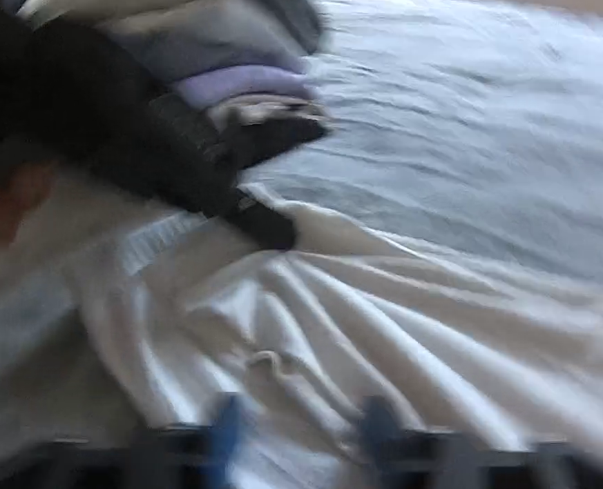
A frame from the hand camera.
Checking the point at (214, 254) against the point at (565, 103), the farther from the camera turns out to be the point at (565, 103).
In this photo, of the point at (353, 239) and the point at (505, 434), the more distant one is the point at (353, 239).
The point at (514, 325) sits 193 millimeters from the camera.
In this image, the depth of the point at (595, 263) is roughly 241 millimeters.
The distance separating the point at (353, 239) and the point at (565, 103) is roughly 369 millimeters.
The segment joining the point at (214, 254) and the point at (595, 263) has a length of 198 millimeters.
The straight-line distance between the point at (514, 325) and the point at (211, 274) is 134 millimeters.
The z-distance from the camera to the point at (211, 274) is 232 millimeters.
